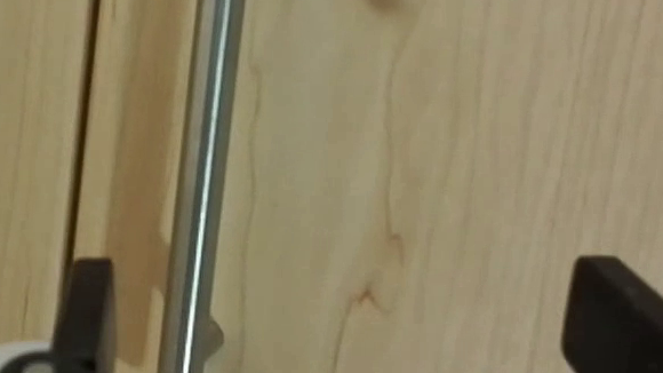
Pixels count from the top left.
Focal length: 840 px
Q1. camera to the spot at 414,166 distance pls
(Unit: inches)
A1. 9 in

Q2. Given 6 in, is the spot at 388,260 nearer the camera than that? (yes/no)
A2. no

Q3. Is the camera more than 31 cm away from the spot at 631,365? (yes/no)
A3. no

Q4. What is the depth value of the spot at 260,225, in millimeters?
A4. 238 mm

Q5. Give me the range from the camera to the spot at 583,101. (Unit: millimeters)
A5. 228 mm

